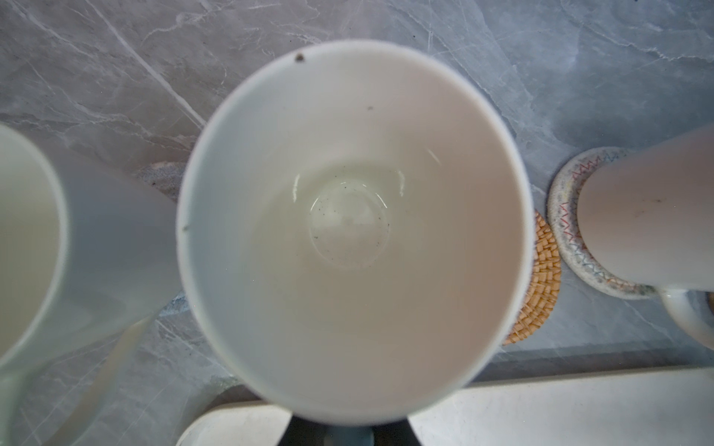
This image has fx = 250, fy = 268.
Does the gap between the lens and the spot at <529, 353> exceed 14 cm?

Yes

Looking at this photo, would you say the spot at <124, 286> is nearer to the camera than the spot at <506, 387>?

Yes

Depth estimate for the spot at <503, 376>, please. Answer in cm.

About 17.3 cm

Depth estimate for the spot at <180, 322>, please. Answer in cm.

About 17.8 cm

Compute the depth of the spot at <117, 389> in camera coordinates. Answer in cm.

About 17.1 cm

